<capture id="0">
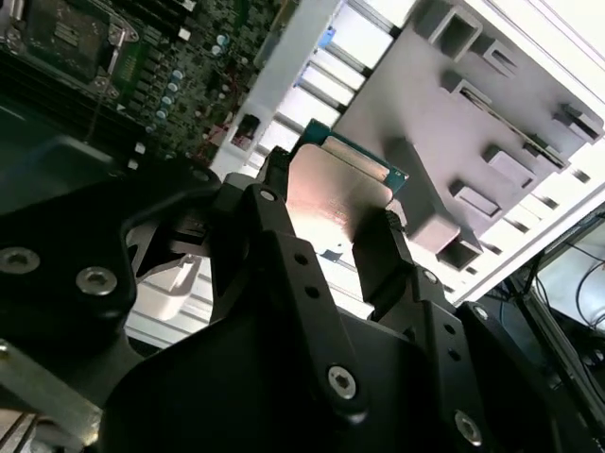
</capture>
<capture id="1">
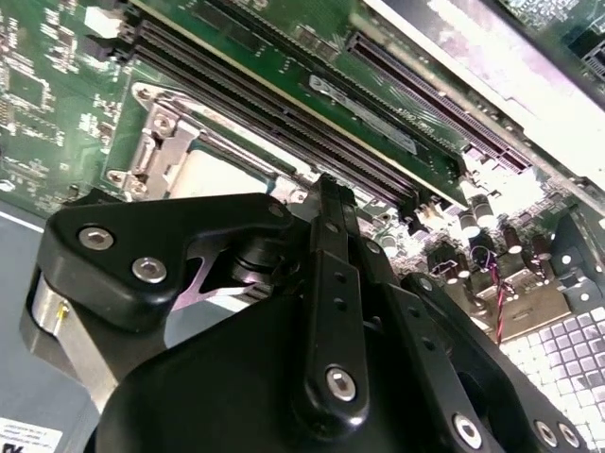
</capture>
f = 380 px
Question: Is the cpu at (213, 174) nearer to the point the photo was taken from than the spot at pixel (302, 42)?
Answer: No

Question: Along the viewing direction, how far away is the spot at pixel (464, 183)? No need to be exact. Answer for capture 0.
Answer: ~40 cm

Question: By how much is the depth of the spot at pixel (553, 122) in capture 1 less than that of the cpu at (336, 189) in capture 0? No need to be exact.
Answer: 7 cm

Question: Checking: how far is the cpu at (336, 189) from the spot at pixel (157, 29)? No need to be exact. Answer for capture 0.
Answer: ~25 cm

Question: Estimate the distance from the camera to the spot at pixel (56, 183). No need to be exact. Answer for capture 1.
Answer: ~20 cm

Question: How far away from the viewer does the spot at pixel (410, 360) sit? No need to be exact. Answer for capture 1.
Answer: ~8 cm

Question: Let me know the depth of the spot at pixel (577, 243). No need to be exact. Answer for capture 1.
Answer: ~18 cm

